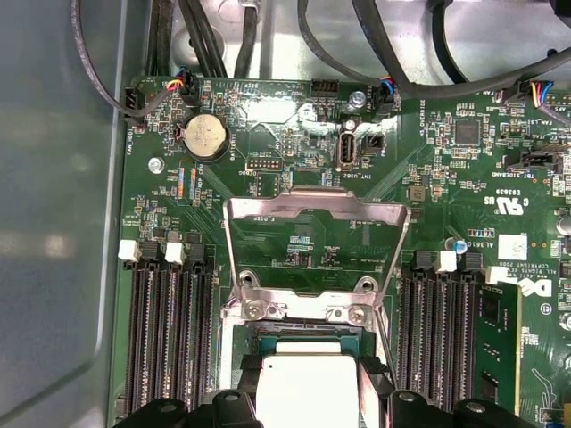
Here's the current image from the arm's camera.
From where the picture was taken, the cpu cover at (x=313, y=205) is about 0.11 m away.
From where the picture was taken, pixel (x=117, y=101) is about 0.16 m away.
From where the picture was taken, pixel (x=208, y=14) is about 0.19 m away.
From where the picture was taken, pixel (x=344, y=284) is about 0.16 m away.
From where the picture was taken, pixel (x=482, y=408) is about 0.09 m away.
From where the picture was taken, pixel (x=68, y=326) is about 0.14 m away.
